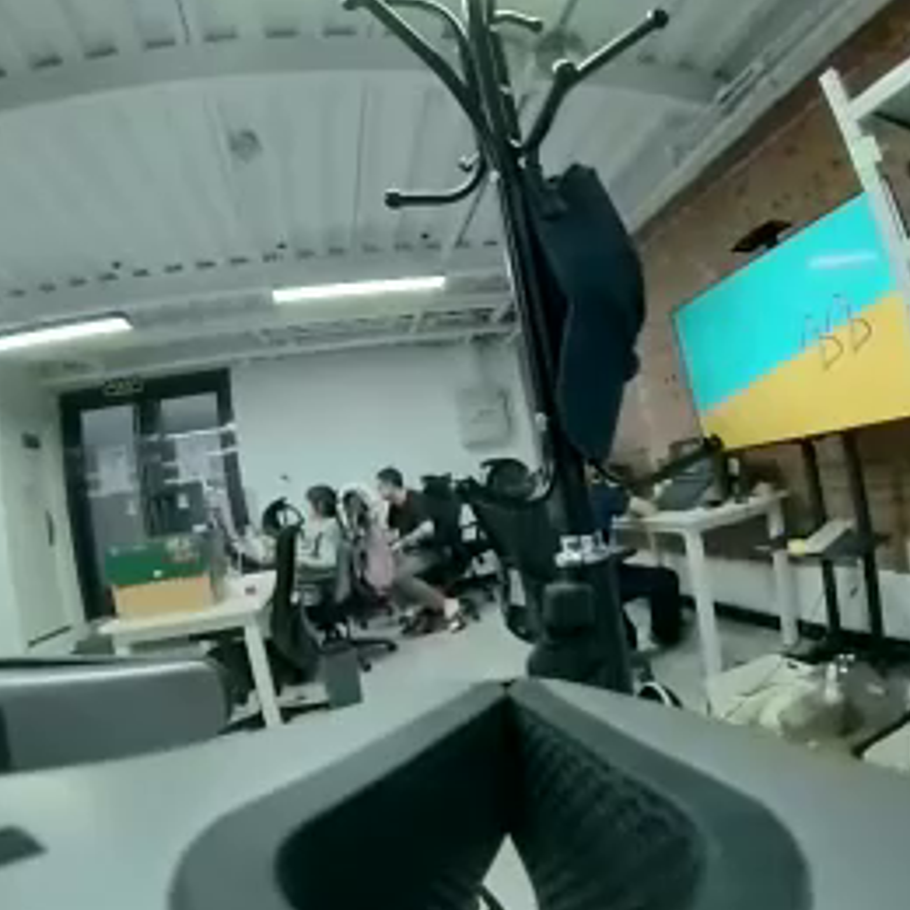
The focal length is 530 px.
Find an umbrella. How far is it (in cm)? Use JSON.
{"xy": [582, 292], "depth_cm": 41.8}
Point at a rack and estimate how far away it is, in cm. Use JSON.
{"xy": [516, 197], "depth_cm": 47.9}
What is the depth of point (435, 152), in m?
2.66
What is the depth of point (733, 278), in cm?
198.2
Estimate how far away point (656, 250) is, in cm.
309.1
